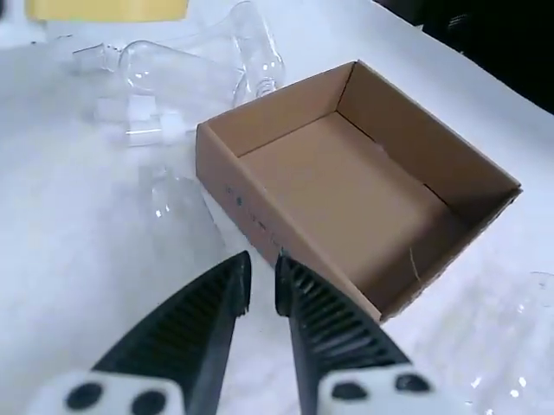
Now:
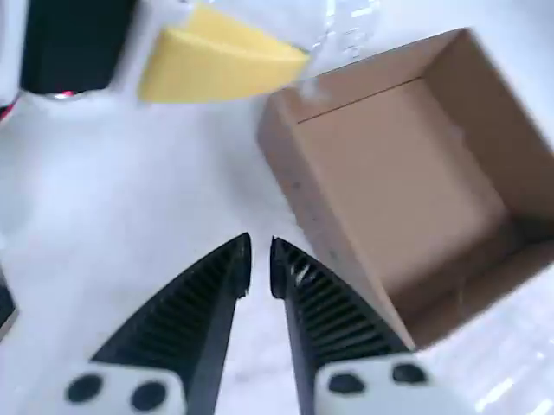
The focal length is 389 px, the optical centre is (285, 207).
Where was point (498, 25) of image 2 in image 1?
[391, 57]
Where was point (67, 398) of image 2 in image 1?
on the gripper
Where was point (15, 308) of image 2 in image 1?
out of view
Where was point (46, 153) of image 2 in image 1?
out of view
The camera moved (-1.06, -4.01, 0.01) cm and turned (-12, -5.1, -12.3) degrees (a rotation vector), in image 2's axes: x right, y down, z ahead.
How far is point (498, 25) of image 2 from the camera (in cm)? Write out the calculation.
Match in image 1: (391, 57)
Lens distortion: small
Corrected for the turn = (391, 57) rotated by (12, 5.1, 12.3) degrees = (487, -18)
Disparity in y = -18 - 25 = -43 px
Pixels from centre = -18 - 207 = -225 px
Depth = (focal length * move down - pixels from centre * move ahead) / disparity = (389 * (-4.01) - (-225) * 0.01) / (-43) = (-1559.89 - (-2.25)) / (-43) = -1557.64 / (-43) = 36.2 cm
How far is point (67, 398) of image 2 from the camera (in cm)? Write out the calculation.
Match in image 1: it moves with the camera, so can't triangulate
Depth by eye ≈ 7.0 cm
